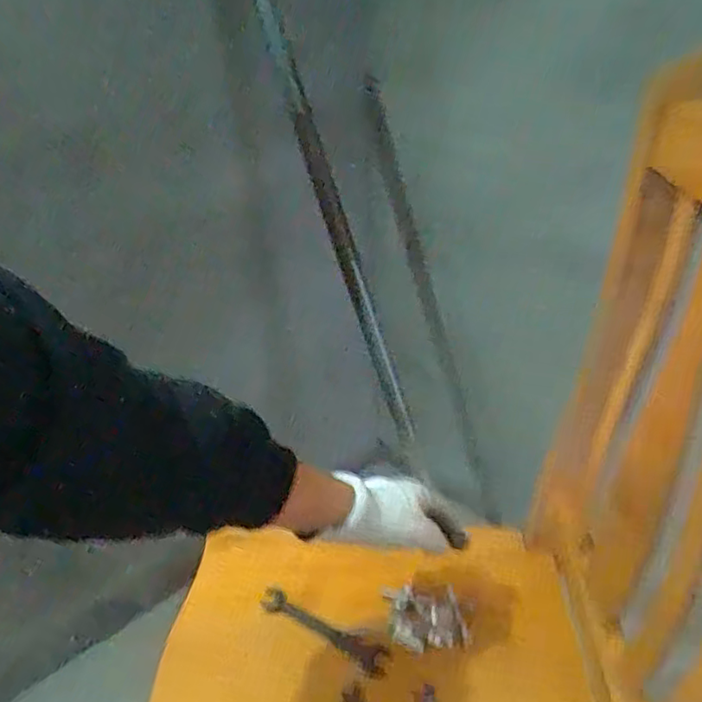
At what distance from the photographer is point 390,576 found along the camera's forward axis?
635 millimetres

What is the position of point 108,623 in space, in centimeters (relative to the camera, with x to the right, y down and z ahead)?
(-39.8, 44.8, 99.2)

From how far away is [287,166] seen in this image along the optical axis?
799 millimetres

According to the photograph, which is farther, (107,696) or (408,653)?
(107,696)

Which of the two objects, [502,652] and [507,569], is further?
[507,569]

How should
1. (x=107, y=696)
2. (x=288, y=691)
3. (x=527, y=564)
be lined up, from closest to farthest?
(x=288, y=691) → (x=527, y=564) → (x=107, y=696)

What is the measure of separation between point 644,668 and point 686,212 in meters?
0.328

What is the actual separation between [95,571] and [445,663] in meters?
0.699

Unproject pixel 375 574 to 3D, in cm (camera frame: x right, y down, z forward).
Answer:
(2.6, 23.6, 63.8)

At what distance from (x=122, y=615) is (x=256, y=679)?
0.564 meters

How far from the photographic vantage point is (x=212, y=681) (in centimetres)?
53.4

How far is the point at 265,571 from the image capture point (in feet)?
2.095

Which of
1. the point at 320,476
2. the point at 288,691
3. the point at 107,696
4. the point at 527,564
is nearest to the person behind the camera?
the point at 320,476

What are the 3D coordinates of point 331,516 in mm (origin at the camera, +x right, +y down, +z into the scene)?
(-15, 130, 473)

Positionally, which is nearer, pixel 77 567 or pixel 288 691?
pixel 288 691

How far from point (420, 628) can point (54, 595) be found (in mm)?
708

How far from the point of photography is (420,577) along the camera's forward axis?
0.634 meters

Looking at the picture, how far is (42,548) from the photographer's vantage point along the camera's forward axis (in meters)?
0.998

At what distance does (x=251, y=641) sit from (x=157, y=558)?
50.8 centimetres

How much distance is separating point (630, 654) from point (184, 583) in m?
0.750

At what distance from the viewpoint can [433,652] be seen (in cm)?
55.5

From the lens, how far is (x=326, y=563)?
2.135 feet

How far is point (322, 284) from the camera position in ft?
2.865
